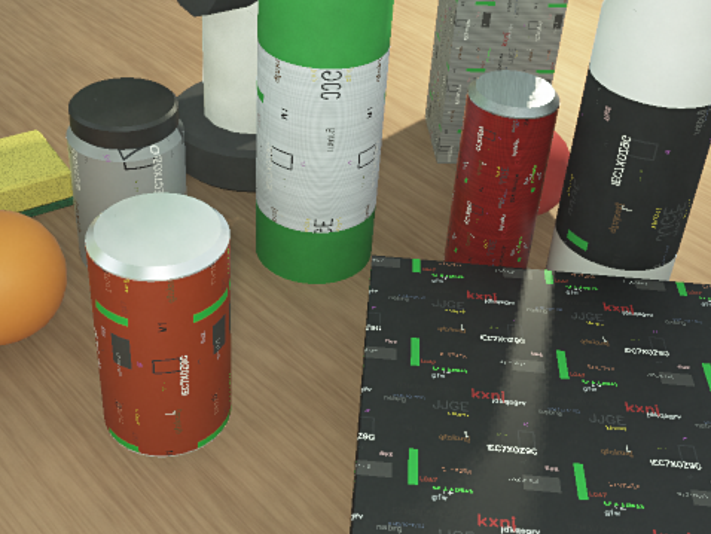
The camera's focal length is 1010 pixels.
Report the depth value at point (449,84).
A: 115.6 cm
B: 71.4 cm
B
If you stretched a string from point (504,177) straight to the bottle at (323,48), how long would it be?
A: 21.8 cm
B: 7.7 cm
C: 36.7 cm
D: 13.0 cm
D
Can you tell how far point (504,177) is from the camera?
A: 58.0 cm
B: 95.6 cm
A
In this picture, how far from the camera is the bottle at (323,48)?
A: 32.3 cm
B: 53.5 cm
B
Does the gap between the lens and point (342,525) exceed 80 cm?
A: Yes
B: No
B
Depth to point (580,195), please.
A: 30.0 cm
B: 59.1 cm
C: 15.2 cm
B
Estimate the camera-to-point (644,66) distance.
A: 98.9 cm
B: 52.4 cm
B
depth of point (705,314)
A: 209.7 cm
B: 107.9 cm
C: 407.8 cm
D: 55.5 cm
D
